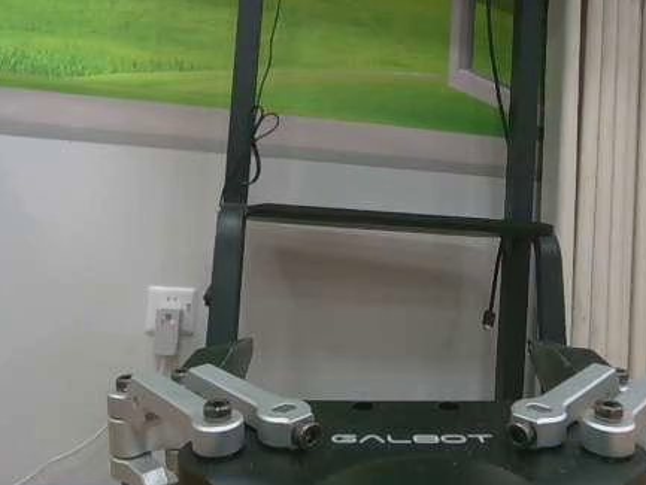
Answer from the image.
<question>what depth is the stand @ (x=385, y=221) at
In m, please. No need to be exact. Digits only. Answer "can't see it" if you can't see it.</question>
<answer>0.86</answer>
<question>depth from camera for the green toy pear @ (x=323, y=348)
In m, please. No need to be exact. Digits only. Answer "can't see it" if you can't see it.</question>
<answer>can't see it</answer>
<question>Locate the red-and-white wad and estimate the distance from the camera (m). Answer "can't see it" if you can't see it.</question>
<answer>can't see it</answer>
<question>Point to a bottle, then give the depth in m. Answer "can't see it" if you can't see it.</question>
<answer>can't see it</answer>
